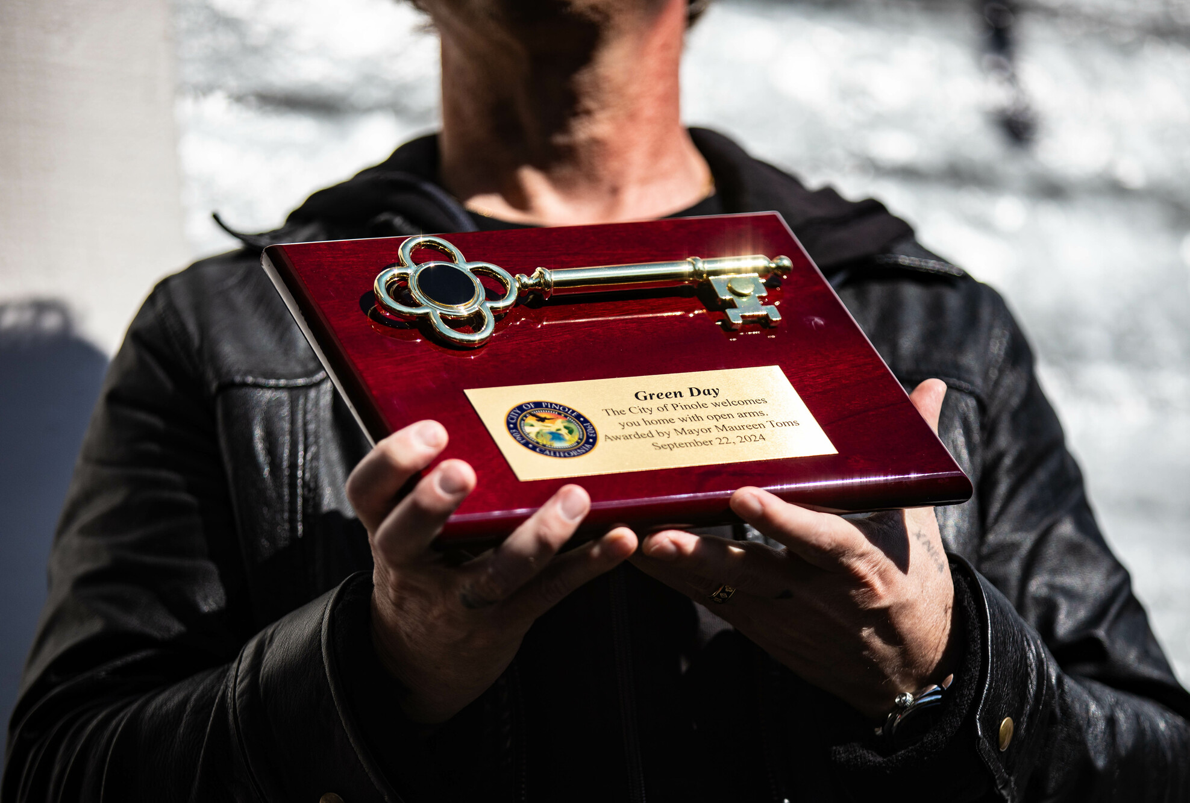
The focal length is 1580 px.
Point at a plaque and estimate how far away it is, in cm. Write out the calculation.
Pixel: (619, 370)
Opposite edges: (290, 308), (957, 465)
Size in pixels = sqrt((957 - 290)^2 + (465 - 308)^2) = 685 px
Real size: about 31.1 cm
Depth = focal length * real size / size in pixels = 1580 * 31.1 / 685 = 71.7 cm
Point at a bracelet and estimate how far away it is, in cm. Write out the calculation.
Pixel: (914, 709)
Opposite edges: (877, 735), (953, 679)
Size in pixels = sqrt((953 - 877)^2 + (735 - 679)^2) = 94 px
Real size: about 4.7 cm
Depth = focal length * real size / size in pixels = 1580 * 4.7 / 94 = 79.0 cm
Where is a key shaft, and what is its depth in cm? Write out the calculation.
Pixel: (645, 275)
Opposite edges: (517, 284), (790, 263)
Size in pixels = sqrt((790 - 517)^2 + (284 - 263)^2) = 274 px
Real size: about 13.3 cm
Depth = focal length * real size / size in pixels = 1580 * 13.3 / 274 = 76.7 cm
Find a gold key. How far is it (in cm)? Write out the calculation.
Pixel: (470, 295)
Opposite edges: (374, 288), (792, 267)
Size in pixels = sqrt((792 - 374)^2 + (288 - 267)^2) = 419 px
Real size: about 20.0 cm
Depth = focal length * real size / size in pixels = 1580 * 20.0 / 419 = 75.4 cm
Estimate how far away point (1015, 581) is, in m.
0.930
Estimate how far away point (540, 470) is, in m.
0.660
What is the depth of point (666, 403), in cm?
70.2
